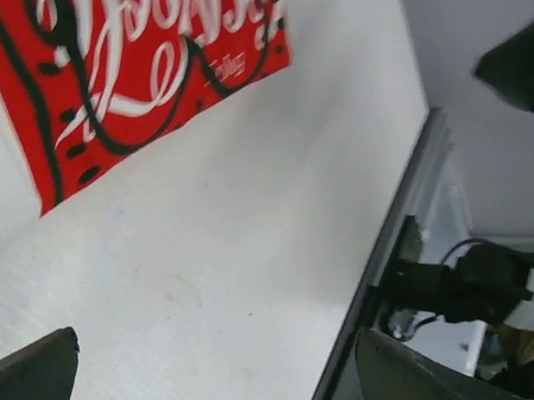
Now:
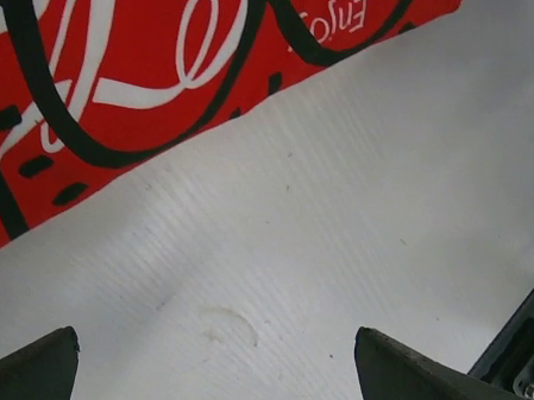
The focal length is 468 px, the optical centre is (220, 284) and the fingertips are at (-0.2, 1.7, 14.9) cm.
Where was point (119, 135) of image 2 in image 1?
[121, 133]
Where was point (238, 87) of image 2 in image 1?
[181, 106]
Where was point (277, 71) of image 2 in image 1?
[199, 99]
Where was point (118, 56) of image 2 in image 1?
[122, 82]
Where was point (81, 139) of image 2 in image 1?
[103, 133]
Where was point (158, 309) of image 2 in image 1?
[134, 274]
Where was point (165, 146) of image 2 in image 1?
[144, 143]
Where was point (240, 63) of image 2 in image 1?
[182, 91]
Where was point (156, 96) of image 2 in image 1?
[141, 109]
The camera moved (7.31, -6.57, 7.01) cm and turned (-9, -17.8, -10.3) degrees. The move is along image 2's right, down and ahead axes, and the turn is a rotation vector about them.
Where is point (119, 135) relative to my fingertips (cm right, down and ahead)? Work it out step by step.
Same point in image 1: (121, 133)
Lens distortion: small
With the camera's turn undone = (121, 133) rotated by (9, 17.8, 10.3) degrees = (303, 45)
Shift in x = 303 - 119 = 184 px
Pixels from centre = 303 - 220 = 83 px
Depth = (focal length * move right - pixels from centre * move ahead) / shift = (468 * 7.31 - 83 * 7.01) / 184 = (3421.08 - 581.83) / 184 = 2839.25 / 184 = 15.4 cm
Right of the camera = (x - centre x) * depth / focal length = (119 - 220) * 15.4 / 468 = -3.3 cm
Down from the camera = (y - centre y) * depth / focal length = (135 - 284) * 15.4 / 468 = -4.9 cm
Offset = (right, down, depth) - fingertips = (-3.3, -4.9, 15.4) - (-0.2, 1.7, 14.9) = (-3.1, -6.6, 0.5) cm
Between the fingers? no
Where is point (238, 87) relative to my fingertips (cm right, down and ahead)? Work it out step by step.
Same point in image 1: (181, 106)
Lens distortion: small
With the camera's turn undone = (181, 106) rotated by (9, 17.8, 10.3) degrees = (375, 17)
Shift in x = 375 - 238 = 137 px
Pixels from centre = 375 - 220 = 155 px
Depth = (focal length * move right - pixels from centre * move ahead) / shift = (468 * 7.31 - 155 * 7.01) / 137 = (3421.08 - 1086.55) / 137 = 2334.53 / 137 = 17.0 cm
Right of the camera = (x - centre x) * depth / focal length = (238 - 220) * 17.0 / 468 = 0.7 cm
Down from the camera = (y - centre y) * depth / focal length = (87 - 284) * 17.0 / 468 = -7.2 cm
Offset = (right, down, depth) - fingertips = (0.7, -7.2, 17.0) - (-0.2, 1.7, 14.9) = (0.9, -8.9, 2.1) cm
Between the fingers? no
